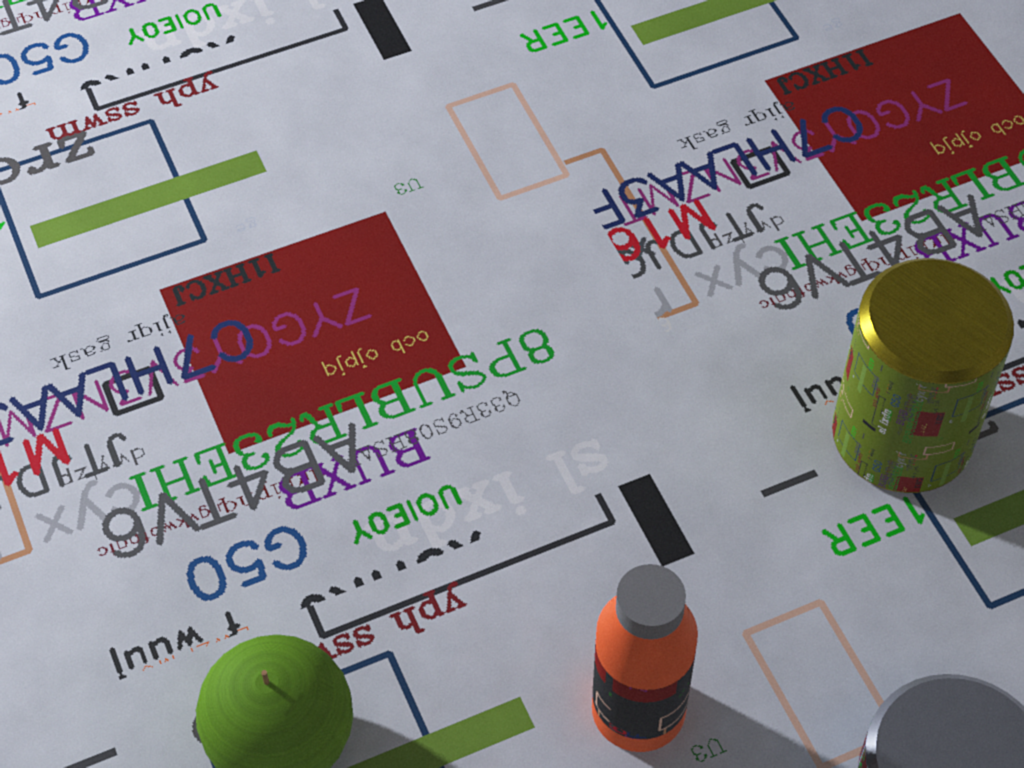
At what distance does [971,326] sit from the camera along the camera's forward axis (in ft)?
3.029

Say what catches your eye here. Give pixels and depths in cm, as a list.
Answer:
- bottle (644, 660): 84.8 cm

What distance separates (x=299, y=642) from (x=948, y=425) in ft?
1.083

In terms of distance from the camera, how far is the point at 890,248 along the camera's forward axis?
108.8 centimetres

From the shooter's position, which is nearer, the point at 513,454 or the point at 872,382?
the point at 872,382

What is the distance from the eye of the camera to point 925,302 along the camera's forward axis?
36.66 inches

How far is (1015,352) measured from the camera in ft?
3.438

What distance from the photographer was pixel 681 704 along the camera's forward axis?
2.940ft

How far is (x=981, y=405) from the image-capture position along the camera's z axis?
3.094 feet

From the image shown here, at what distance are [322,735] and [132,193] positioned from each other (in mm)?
385

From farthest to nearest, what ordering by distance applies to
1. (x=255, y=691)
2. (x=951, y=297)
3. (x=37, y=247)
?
(x=37, y=247) → (x=951, y=297) → (x=255, y=691)

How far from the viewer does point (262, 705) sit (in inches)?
34.08

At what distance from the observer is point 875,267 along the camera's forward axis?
42.55 inches

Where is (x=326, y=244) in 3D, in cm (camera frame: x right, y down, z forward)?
(-10.5, -7.9, 109.3)

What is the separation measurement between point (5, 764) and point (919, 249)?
0.561m

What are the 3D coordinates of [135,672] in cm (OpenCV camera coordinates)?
(-18.4, 14.1, 94.7)

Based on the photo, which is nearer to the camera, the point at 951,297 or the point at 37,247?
the point at 951,297

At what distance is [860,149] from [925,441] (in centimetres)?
24.1
